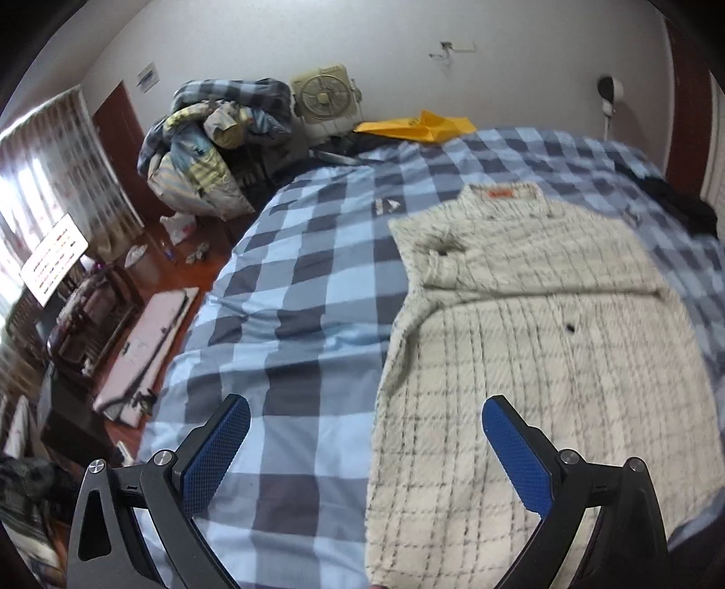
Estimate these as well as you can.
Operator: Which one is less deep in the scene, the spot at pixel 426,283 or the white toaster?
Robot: I'd need a view that shows the white toaster, and this one doesn't.
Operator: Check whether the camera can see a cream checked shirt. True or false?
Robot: True.
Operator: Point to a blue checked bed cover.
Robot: 308,281
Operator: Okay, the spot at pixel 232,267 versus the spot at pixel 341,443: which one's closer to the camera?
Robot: The spot at pixel 341,443.
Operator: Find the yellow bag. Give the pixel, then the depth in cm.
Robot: 417,127, 83 centimeters
